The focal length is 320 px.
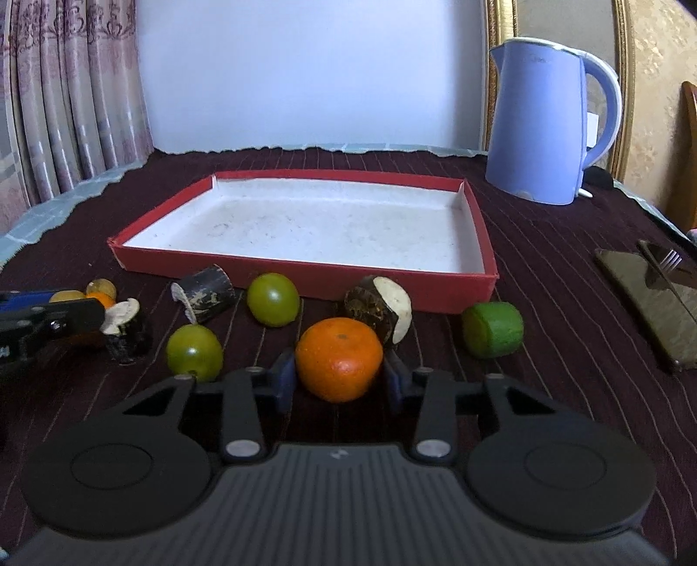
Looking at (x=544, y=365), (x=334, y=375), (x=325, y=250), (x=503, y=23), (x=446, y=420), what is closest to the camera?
(x=446, y=420)

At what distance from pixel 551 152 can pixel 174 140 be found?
1.188m

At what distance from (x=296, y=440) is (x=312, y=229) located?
0.687ft

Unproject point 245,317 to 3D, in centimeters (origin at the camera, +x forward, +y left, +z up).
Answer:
(20.9, 6.2, -2.7)

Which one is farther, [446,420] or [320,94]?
[320,94]

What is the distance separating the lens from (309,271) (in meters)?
0.199

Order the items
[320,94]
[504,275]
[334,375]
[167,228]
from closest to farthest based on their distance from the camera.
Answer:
[334,375], [504,275], [167,228], [320,94]

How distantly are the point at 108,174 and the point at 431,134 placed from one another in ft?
2.919

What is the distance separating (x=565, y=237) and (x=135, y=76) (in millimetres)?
1404

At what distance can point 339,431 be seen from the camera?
0.136 m

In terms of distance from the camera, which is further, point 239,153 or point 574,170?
point 239,153

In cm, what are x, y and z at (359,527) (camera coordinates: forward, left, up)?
(3.8, -0.3, -3.7)

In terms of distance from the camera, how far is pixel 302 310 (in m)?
0.211

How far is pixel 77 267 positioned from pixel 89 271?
0.031 meters

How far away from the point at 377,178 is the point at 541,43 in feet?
0.972

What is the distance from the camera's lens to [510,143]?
369 mm

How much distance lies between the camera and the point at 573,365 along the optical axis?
0.496 feet

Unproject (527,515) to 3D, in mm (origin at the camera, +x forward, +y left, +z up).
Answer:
(34, -30, -38)

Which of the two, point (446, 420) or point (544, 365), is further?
point (544, 365)

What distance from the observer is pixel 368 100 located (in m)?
0.798

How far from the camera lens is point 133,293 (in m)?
0.234

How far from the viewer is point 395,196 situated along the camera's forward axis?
345 millimetres

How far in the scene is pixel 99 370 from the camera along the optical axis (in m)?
0.162
